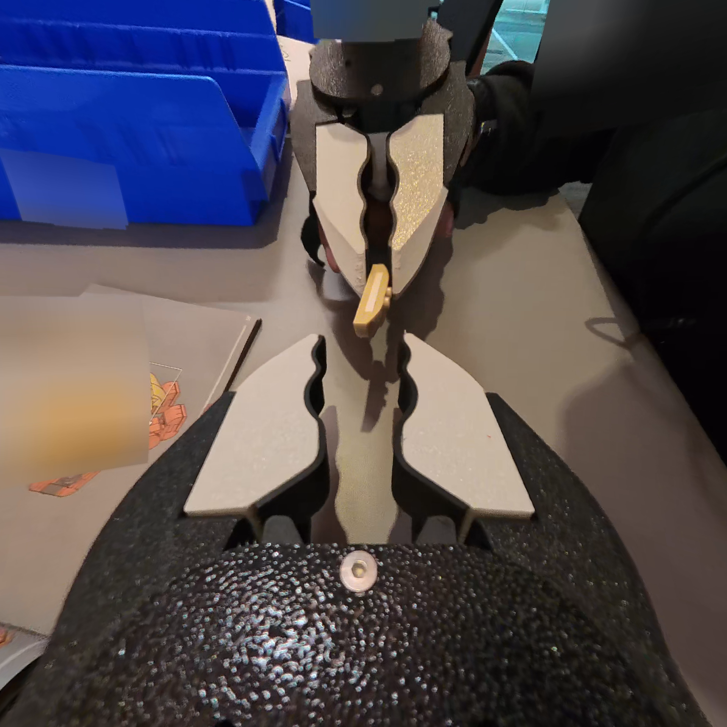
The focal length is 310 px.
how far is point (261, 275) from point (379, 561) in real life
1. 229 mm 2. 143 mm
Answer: 1.
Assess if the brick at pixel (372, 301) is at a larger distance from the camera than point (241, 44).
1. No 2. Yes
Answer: 1.
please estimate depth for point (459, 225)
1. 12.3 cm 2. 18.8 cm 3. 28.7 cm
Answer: 3.
